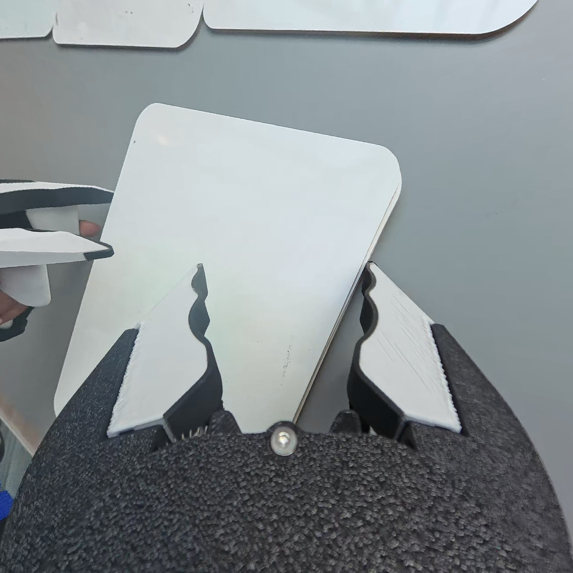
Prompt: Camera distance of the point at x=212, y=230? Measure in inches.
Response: 7.4 in.

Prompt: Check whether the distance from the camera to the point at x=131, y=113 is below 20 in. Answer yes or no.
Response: Yes.

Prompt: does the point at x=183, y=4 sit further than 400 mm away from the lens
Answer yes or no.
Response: No.

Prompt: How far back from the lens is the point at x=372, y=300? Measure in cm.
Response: 10.1 cm.

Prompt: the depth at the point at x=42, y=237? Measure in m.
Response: 0.149 m.

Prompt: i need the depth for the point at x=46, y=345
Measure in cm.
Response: 27.8 cm.

